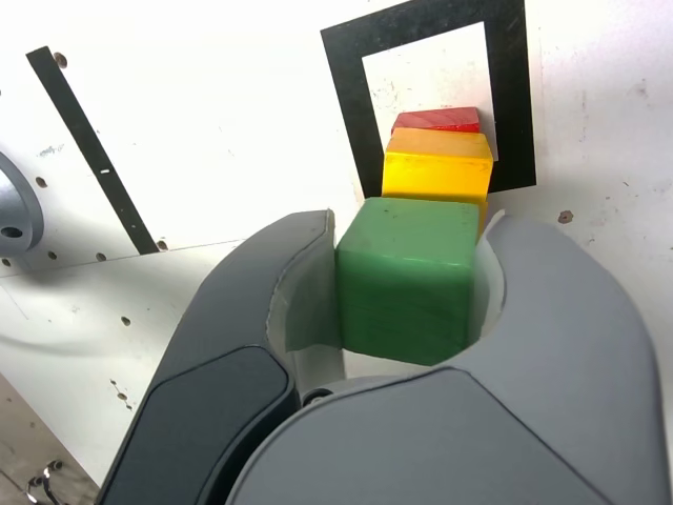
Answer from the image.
**I'm wondering how far the spot at (119, 253) is from the spot at (559, 37).
1: 186 mm
2: 327 mm**
2

**Where along the depth axis is the spot at (159, 408), counting from the camera?
1: 30 mm
2: 66 mm**
2

**In three-dimensional space, how far apart are the spot at (202, 376) and the spot at (235, 101)?
1: 120 mm
2: 634 mm
3: 364 mm
4: 209 mm**
4

**Order the spot at (202, 376) and the spot at (119, 253) by distance to the camera: which is closest?
1: the spot at (119, 253)
2: the spot at (202, 376)**
2

**Less than 400 mm between the lens and the spot at (235, 101)?
1: No
2: Yes**
2

**Based on this photo, what's the distance between the spot at (247, 16) and the spot at (60, 26)?
1: 122 mm
2: 82 mm**
1

**Estimate the camera's range to the spot at (60, 26).
1: 119 mm
2: 245 mm
3: 171 mm
4: 352 mm**
2

